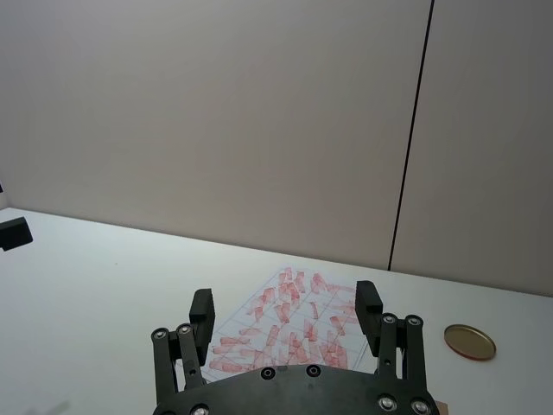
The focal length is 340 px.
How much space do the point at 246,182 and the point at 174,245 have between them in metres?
0.21

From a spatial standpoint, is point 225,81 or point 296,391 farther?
point 225,81

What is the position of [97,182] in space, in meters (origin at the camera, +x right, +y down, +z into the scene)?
(-0.406, -0.057, 0.773)

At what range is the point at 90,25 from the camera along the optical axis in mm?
633

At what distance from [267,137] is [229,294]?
0.28 meters

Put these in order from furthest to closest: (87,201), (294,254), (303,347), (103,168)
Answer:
(87,201) > (103,168) > (294,254) > (303,347)

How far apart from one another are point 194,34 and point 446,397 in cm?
64.9

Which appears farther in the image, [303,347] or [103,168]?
[103,168]

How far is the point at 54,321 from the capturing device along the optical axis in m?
0.50

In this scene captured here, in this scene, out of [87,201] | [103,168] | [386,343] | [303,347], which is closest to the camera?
[386,343]

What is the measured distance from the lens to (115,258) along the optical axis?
659 millimetres

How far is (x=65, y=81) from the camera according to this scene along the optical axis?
2.282 ft

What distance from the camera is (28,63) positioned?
2.317ft

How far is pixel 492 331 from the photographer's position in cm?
49.2

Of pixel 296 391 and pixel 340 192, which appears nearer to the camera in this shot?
pixel 296 391

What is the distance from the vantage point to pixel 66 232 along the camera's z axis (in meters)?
0.76

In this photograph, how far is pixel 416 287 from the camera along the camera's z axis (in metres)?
0.59

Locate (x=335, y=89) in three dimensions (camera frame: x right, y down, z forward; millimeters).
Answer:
(98, -192, 551)

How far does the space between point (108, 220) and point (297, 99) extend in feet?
1.76

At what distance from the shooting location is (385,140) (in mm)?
559

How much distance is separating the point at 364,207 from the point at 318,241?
113 mm

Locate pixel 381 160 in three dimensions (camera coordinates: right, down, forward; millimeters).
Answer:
(179, -80, 573)

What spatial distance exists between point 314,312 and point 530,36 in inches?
19.22
